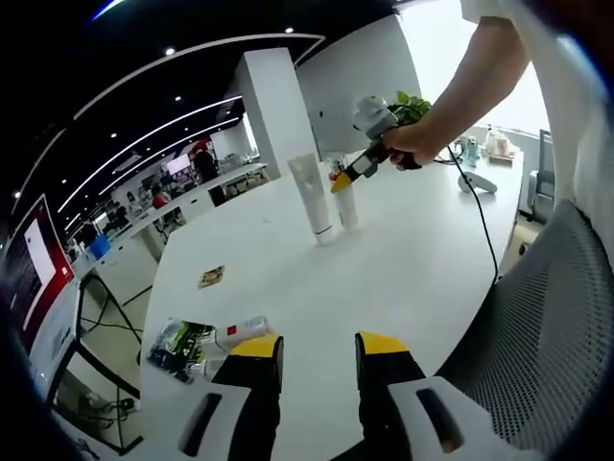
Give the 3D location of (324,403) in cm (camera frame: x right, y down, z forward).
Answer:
(0.9, 17.2, 16.5)

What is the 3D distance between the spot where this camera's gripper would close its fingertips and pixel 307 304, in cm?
18.2

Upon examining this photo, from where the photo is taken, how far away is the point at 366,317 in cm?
25.3

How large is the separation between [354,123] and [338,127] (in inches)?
130.84

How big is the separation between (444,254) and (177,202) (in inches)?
107.85

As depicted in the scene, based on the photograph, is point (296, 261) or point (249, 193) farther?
point (249, 193)

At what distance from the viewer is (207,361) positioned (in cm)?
23.1

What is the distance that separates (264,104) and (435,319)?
310.0cm

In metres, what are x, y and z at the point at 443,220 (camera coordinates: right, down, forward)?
(0.294, -0.049, 0.399)

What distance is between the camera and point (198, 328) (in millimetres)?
291

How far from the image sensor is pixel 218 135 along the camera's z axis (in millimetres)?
4430

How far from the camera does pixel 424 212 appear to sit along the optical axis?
17.53 inches

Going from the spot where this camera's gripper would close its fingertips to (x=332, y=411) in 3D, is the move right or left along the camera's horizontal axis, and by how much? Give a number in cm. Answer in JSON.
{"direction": "right", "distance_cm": 2.0}

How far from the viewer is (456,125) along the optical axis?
21.4cm

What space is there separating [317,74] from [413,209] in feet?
12.358

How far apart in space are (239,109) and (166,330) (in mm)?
5973

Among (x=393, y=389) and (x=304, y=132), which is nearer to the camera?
(x=393, y=389)

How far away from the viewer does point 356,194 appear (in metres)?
0.647

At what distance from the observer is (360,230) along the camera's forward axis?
0.445m

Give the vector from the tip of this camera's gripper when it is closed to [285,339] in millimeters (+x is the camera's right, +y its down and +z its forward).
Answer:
(-39, 83, 128)

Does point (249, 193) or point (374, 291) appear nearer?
point (374, 291)

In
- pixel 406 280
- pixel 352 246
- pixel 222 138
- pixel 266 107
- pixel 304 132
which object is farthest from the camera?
pixel 222 138

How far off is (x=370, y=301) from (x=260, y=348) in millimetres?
213

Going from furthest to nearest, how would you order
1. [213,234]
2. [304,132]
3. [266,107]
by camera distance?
[304,132] → [266,107] → [213,234]

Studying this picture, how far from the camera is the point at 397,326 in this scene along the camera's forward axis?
22.8 cm

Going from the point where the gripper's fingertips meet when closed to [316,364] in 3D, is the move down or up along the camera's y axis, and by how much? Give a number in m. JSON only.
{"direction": "down", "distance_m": 0.096}

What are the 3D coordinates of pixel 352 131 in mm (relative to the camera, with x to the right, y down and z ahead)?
(599, -1810, 2925)
